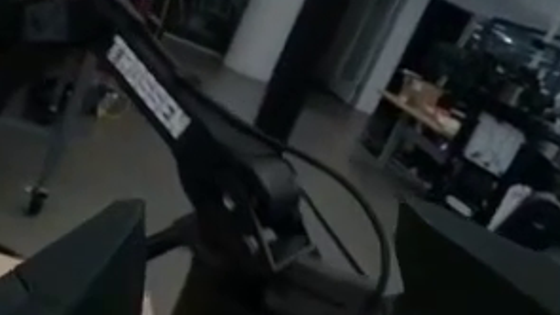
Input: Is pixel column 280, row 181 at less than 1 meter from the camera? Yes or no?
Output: yes
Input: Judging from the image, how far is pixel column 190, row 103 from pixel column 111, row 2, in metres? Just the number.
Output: 0.11
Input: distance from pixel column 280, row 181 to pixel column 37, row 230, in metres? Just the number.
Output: 2.38
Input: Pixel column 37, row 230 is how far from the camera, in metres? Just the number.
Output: 2.56
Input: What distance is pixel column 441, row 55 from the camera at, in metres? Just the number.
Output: 5.63
